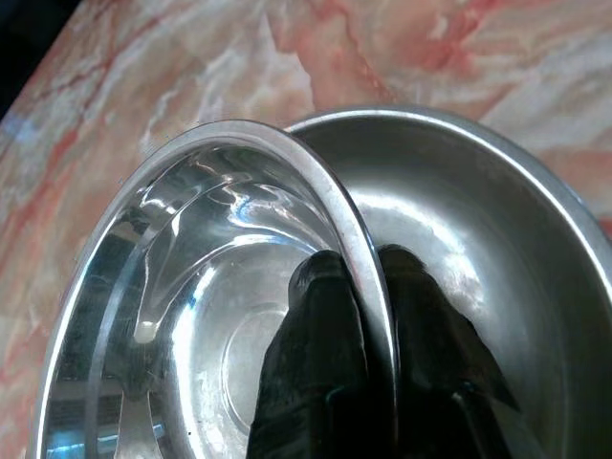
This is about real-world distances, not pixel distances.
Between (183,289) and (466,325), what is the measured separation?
0.12 m

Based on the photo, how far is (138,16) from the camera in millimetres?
395

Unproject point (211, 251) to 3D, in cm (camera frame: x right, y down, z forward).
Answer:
(-3.8, 1.1, 15.4)

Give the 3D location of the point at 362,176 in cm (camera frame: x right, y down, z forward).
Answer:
(2.2, -1.8, 14.7)

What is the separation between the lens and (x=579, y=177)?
0.12 m

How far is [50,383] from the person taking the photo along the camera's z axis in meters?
0.13

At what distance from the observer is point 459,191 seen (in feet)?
0.42

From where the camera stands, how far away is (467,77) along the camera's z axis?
16.1 cm

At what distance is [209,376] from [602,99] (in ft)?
0.56

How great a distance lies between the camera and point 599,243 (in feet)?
0.29

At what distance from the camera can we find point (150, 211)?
0.14m

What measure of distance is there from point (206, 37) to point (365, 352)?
29.8 centimetres

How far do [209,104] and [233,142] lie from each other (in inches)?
6.61

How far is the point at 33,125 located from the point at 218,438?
46.6cm

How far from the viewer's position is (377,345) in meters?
0.07

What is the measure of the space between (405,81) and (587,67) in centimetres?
6.8

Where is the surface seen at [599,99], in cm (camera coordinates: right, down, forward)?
(10.0, -4.3, 13.0)

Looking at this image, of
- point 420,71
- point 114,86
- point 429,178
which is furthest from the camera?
point 114,86

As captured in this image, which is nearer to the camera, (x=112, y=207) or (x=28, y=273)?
(x=112, y=207)

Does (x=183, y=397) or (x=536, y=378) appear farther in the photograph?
(x=183, y=397)

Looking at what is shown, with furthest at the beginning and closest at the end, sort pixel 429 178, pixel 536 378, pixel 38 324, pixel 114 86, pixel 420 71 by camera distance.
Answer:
pixel 114 86
pixel 38 324
pixel 420 71
pixel 429 178
pixel 536 378

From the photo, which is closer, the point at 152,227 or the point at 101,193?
the point at 152,227

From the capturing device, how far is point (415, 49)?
0.590 ft
